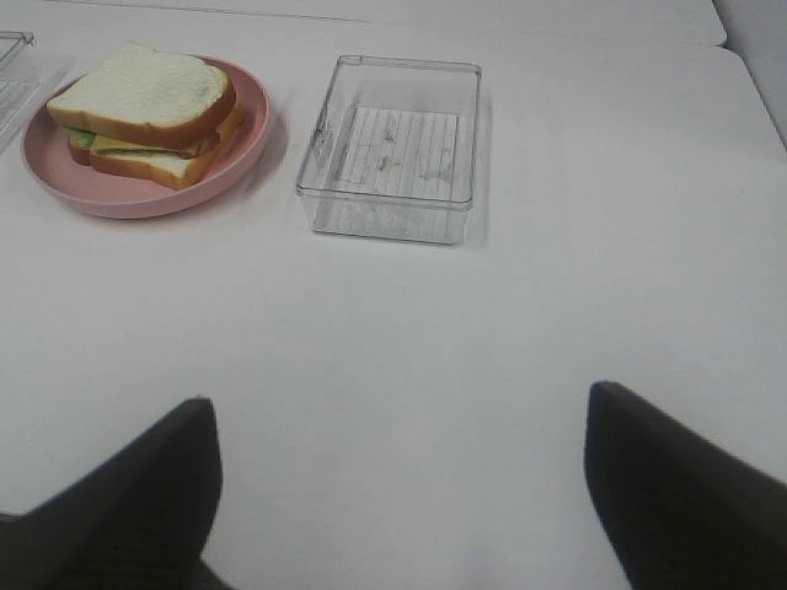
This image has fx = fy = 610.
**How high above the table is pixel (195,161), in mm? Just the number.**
20

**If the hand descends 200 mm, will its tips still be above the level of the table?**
yes

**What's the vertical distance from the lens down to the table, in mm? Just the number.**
351

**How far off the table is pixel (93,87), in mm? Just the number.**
55

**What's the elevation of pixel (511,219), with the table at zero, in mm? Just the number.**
0

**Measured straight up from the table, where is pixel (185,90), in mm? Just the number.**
54

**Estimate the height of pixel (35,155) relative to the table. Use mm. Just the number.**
23

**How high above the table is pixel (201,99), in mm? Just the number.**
54

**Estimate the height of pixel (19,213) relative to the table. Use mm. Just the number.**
0

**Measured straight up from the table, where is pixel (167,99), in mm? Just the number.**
55

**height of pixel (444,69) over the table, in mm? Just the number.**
44

